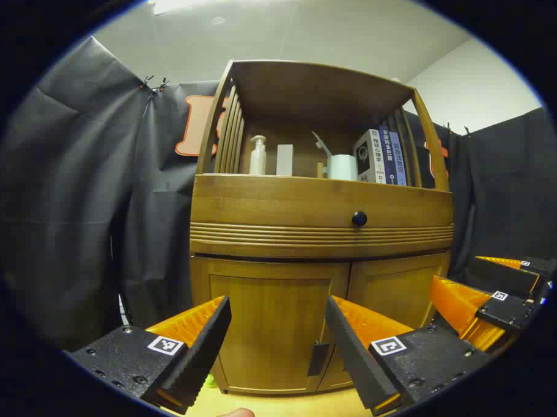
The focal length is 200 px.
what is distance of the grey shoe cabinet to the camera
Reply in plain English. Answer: I can't spot any grey shoe cabinet.
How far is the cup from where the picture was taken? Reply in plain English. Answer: That's 45 cm.
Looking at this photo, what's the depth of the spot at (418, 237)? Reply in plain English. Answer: About 29 cm from the camera.
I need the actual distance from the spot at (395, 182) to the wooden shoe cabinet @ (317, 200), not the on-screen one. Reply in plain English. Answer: About 35 cm apart.
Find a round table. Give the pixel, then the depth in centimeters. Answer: I can't answer that: there isn't a round table in the photo.
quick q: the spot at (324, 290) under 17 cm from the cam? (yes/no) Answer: No.
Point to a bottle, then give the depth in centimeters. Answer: (257, 155), 55 cm
